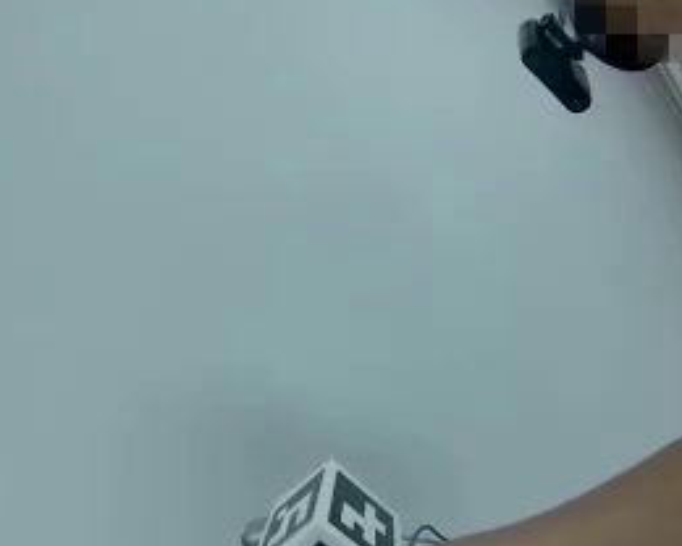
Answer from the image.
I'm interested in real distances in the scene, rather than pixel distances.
The straight-line distance between the spot at pixel 352,269 and the spot at pixel 135,345 is 38 centimetres.
The distance between the camera and the spot at pixel 625,287 comes out to 111 centimetres.
Comparing how far the spot at pixel 567,345 and the spot at pixel 352,269 are from the camera, the nearer is the spot at pixel 352,269.
